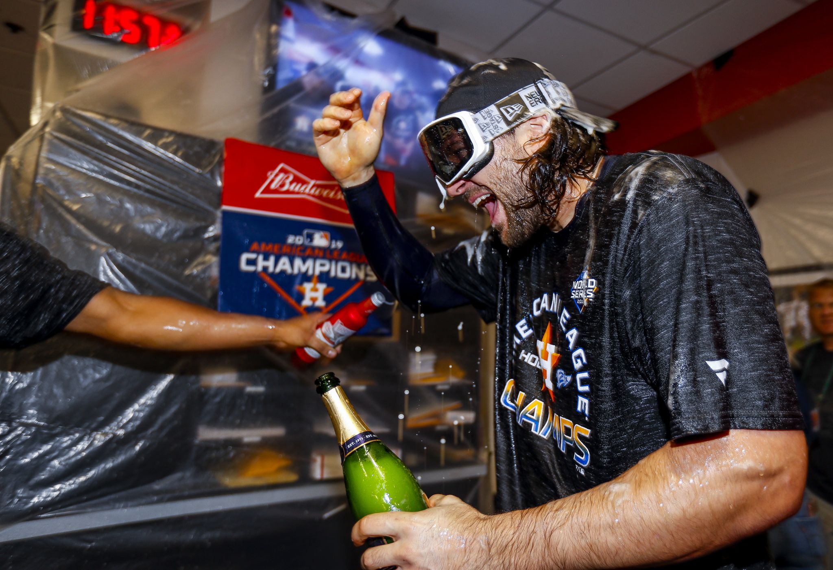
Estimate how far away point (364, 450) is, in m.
0.94
